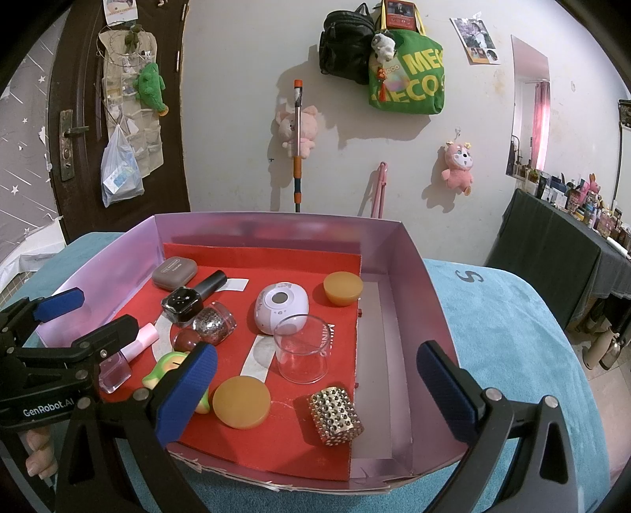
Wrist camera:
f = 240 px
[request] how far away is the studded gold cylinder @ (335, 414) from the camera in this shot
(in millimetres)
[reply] 118 mm
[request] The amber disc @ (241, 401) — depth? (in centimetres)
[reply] 13.0 cm
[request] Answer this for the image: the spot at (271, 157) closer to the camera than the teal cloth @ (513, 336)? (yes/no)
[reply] no
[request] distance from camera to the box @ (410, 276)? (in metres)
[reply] 0.194 m
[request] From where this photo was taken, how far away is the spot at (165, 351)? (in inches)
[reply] 6.9 in
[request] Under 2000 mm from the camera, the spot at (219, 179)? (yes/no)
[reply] yes
